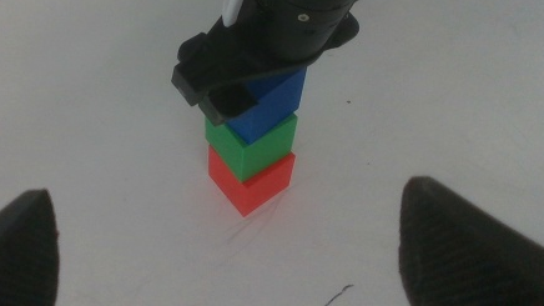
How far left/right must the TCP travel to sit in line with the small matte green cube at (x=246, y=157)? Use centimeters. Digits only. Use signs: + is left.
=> -1.9
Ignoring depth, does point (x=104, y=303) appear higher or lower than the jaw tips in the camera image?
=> lower
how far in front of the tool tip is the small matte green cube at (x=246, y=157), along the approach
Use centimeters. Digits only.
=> 25.8
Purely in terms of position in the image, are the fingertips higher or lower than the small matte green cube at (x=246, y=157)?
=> lower
